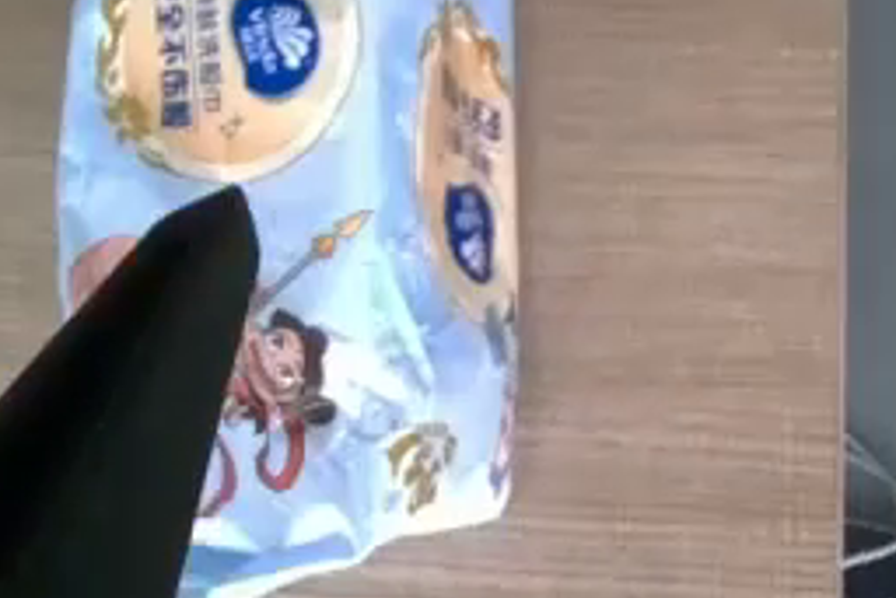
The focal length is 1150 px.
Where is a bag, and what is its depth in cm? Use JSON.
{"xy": [288, 29], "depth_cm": 22.8}
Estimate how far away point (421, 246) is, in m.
0.237
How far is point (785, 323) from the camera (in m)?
0.321
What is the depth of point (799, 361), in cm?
31.8
